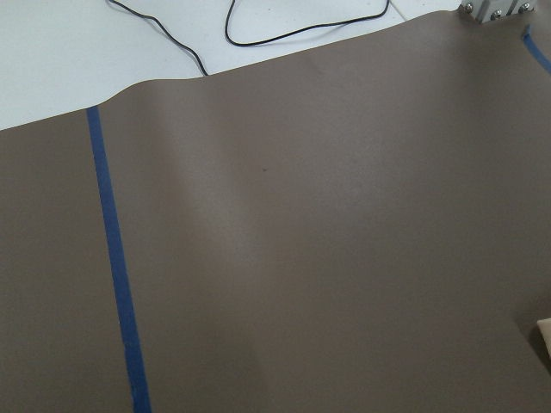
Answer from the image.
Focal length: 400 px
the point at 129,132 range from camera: 334 mm
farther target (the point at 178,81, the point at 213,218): the point at 178,81
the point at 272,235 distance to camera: 284 mm
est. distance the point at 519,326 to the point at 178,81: 325 mm
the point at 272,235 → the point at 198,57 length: 349 mm
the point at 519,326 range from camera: 248 mm
